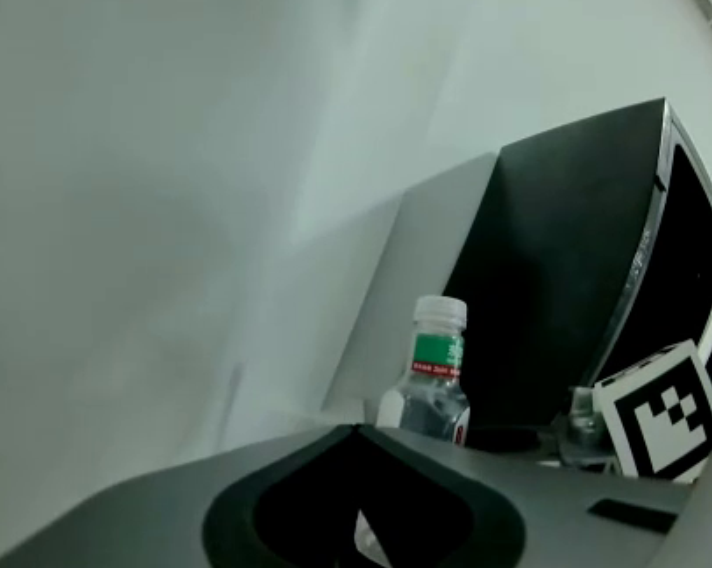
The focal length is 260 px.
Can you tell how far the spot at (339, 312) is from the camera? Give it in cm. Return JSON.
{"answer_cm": 47.9}

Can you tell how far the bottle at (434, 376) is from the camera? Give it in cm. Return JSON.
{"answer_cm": 17.2}

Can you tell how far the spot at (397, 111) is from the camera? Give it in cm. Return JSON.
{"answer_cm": 40.8}

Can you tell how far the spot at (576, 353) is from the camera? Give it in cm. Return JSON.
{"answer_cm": 22.7}

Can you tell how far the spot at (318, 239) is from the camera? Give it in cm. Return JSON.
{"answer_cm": 44.3}

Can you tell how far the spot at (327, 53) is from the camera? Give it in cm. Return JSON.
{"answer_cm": 34.0}

